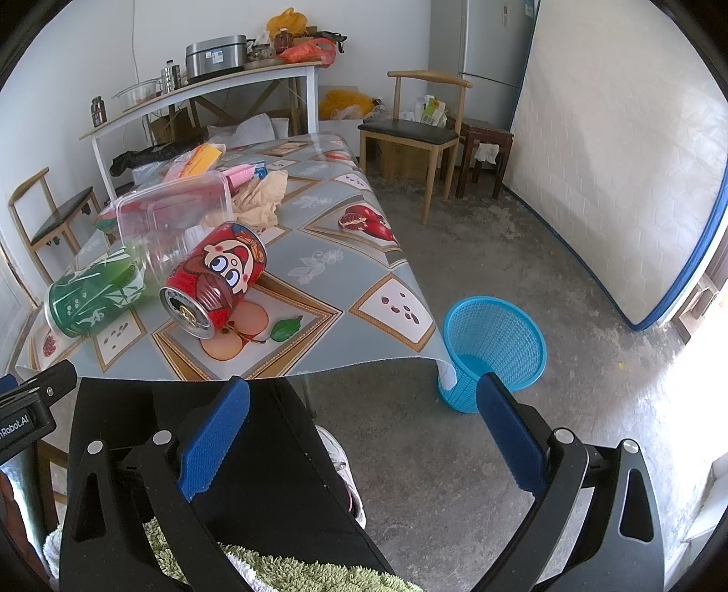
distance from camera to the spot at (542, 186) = 1302 mm.
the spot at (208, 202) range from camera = 285 mm.
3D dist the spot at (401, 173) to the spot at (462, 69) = 888 mm.
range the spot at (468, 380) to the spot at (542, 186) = 1425 mm.
